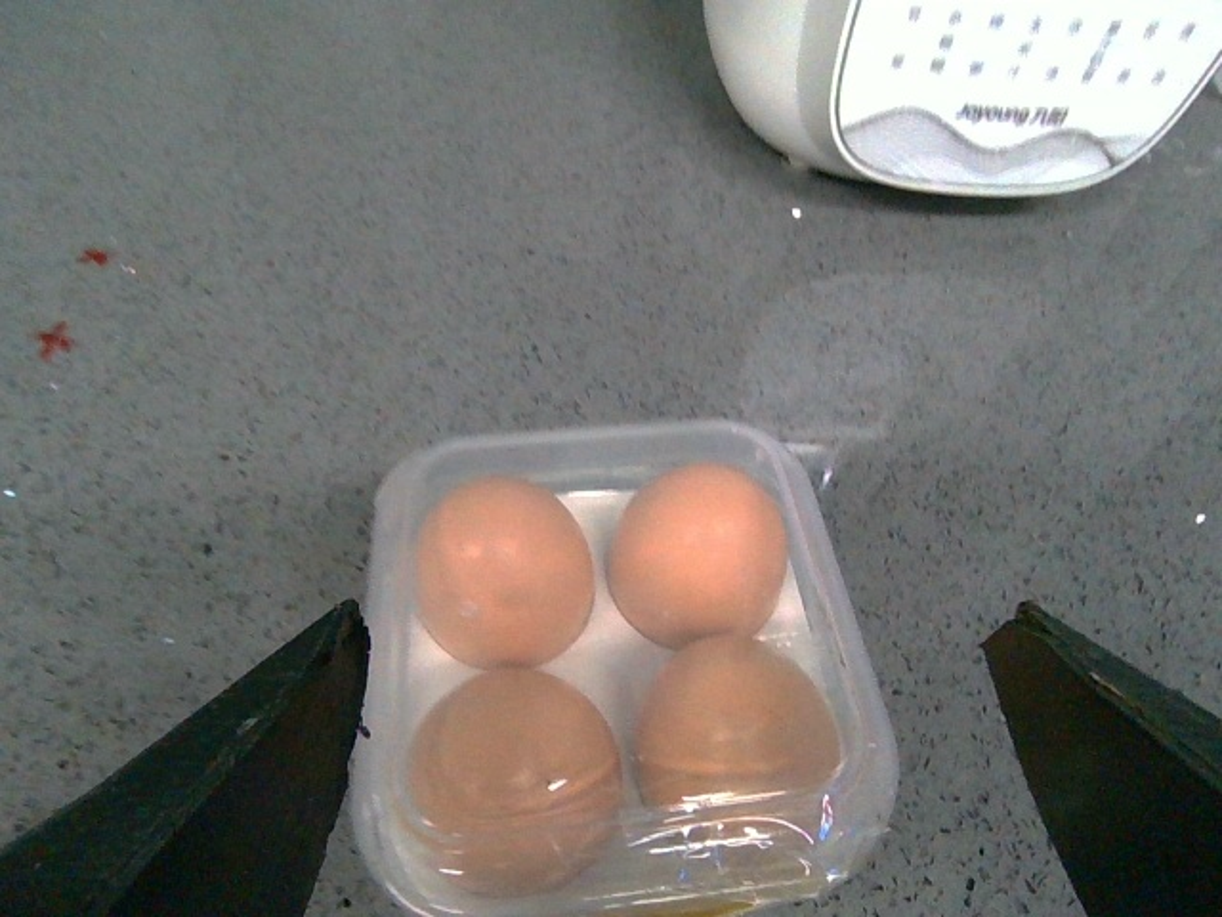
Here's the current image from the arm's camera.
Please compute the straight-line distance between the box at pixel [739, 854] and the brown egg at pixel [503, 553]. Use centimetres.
7.3

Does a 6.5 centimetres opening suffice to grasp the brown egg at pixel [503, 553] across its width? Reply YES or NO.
YES

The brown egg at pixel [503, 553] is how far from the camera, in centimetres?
15.6

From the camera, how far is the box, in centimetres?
14.2

